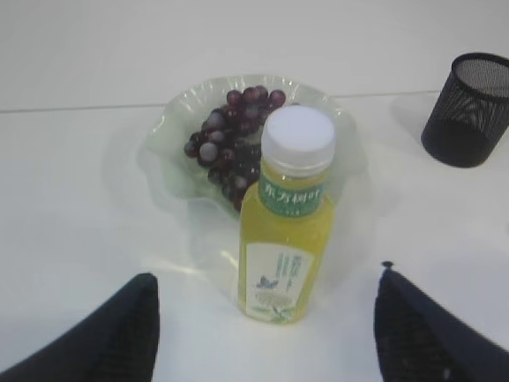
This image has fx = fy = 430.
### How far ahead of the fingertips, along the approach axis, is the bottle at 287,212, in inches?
The bottle at 287,212 lies ahead of the gripper tips, along the gripper axis, by 5.4 in.

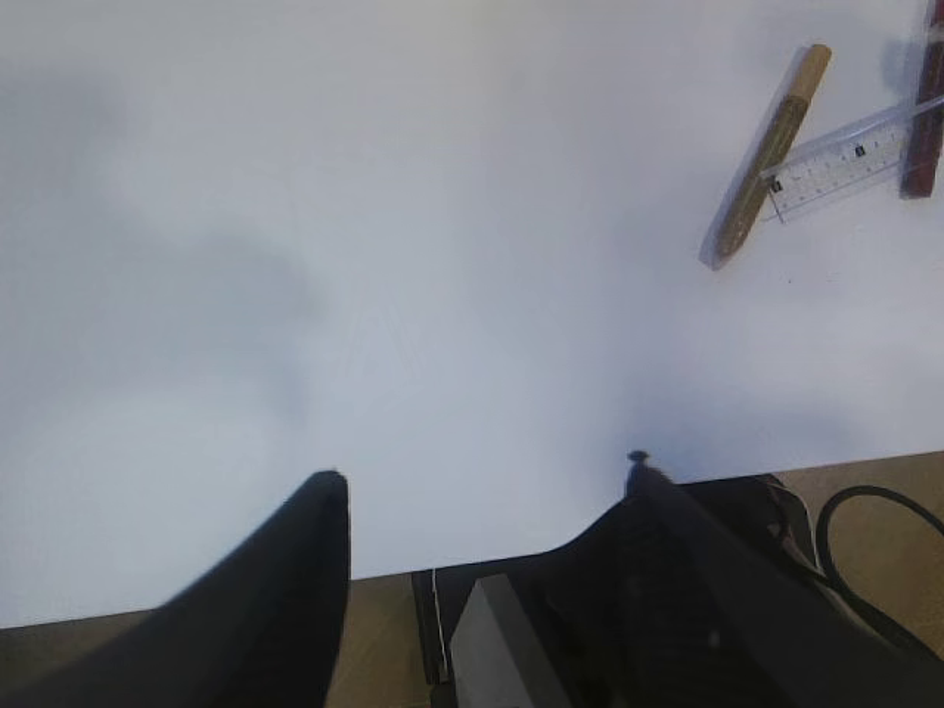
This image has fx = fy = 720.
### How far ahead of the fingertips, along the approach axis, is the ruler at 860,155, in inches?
The ruler at 860,155 lies ahead of the gripper tips, along the gripper axis, by 11.8 in.

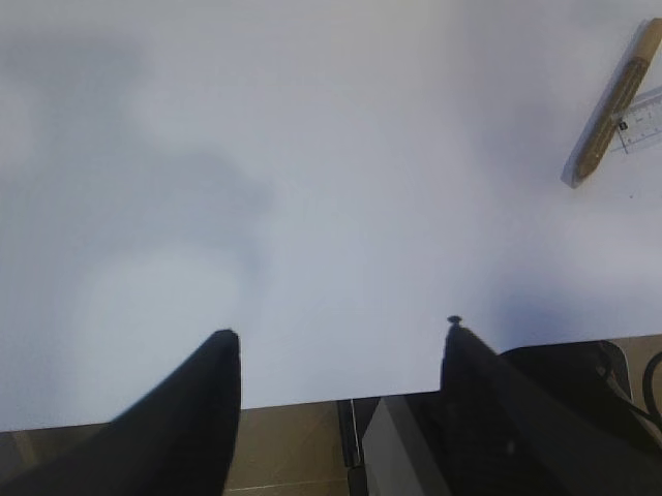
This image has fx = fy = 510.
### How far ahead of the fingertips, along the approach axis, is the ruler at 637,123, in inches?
The ruler at 637,123 lies ahead of the gripper tips, along the gripper axis, by 10.3 in.

